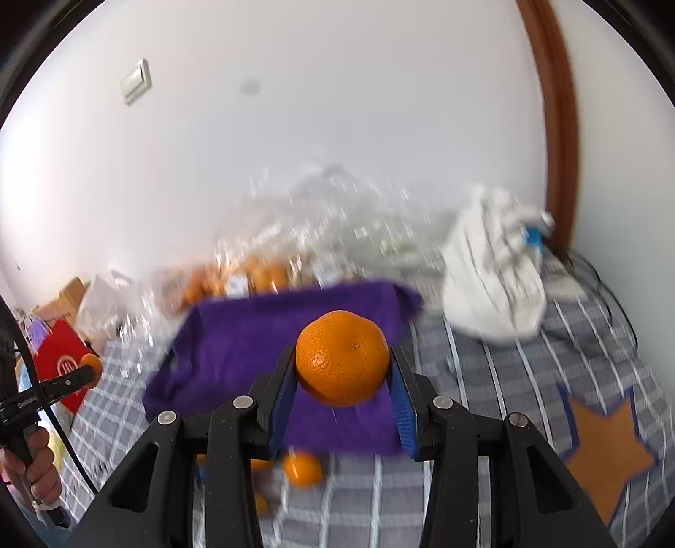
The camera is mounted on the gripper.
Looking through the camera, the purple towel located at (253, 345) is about 13.6 inches away.
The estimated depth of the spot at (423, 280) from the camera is 14.9 inches.
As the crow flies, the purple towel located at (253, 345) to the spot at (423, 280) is 10.5 inches.
